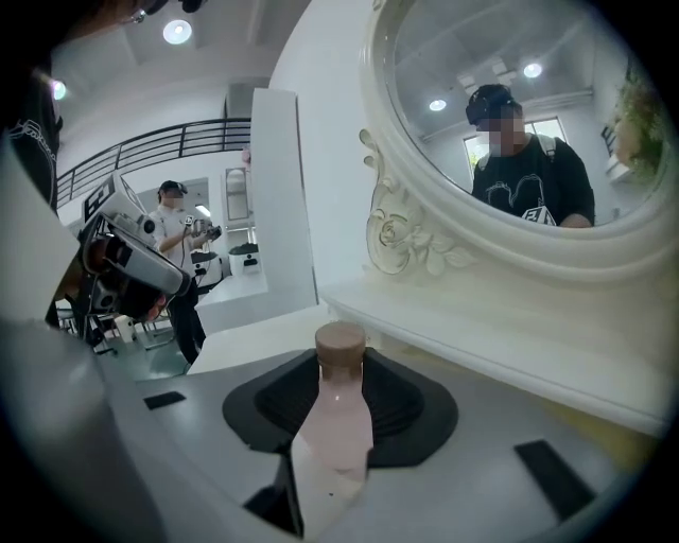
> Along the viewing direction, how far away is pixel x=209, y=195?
79.3 inches, roughly.
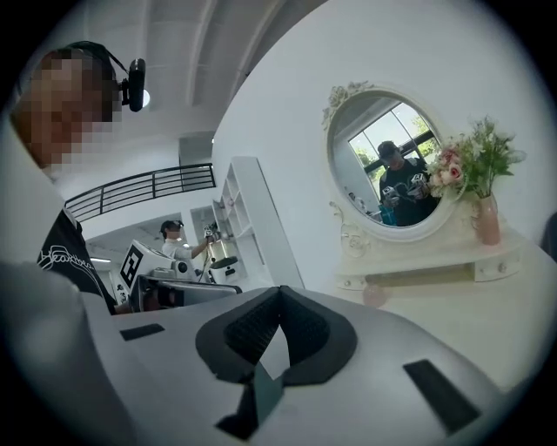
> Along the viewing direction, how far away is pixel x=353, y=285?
19.2 inches, roughly.
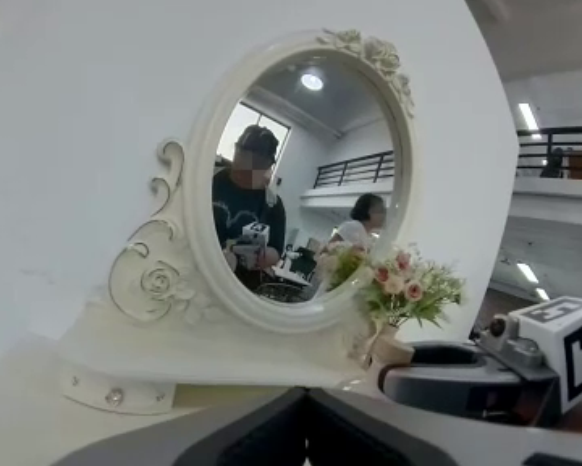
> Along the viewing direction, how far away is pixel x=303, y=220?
21.8 inches, roughly.
